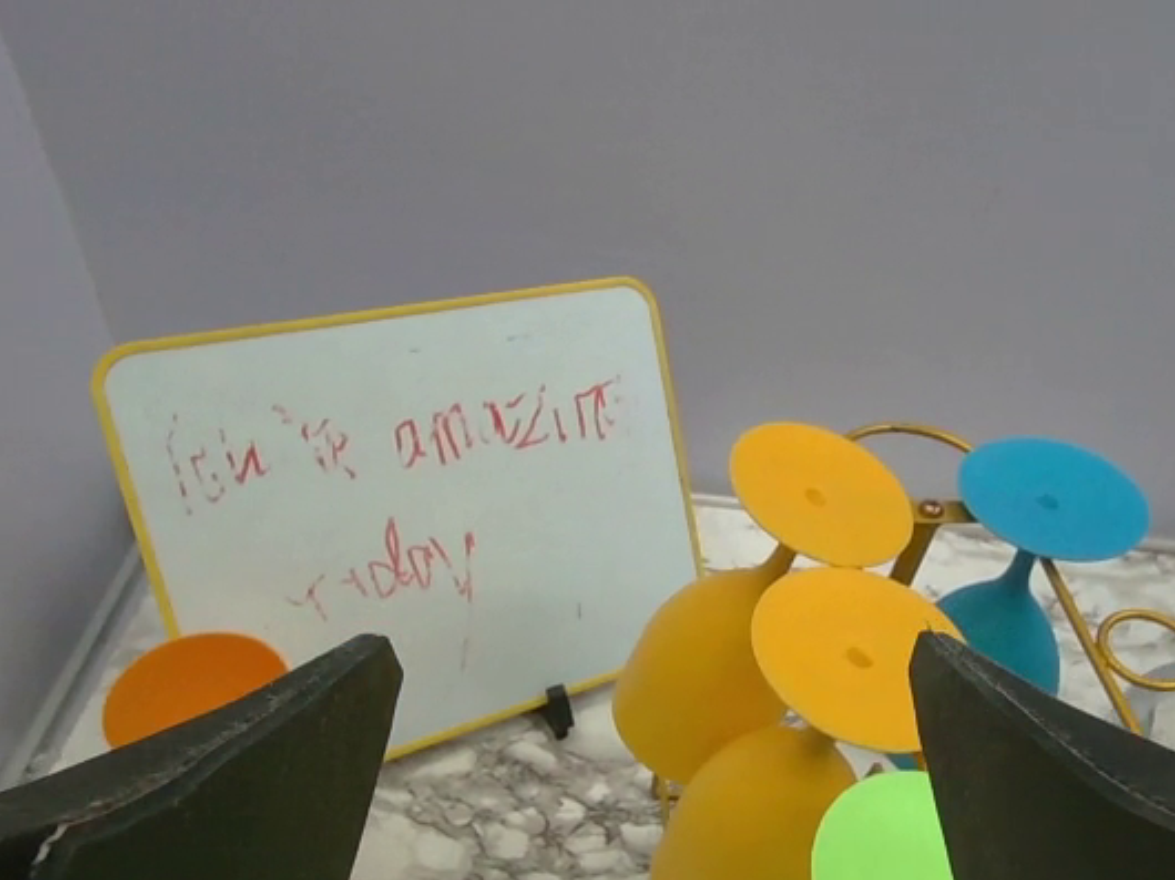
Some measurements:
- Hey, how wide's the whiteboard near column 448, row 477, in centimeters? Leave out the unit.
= 34
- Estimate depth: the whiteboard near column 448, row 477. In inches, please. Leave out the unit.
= 22
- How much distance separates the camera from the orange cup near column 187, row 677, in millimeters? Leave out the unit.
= 445
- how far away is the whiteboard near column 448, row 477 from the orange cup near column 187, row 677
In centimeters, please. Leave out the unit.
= 19
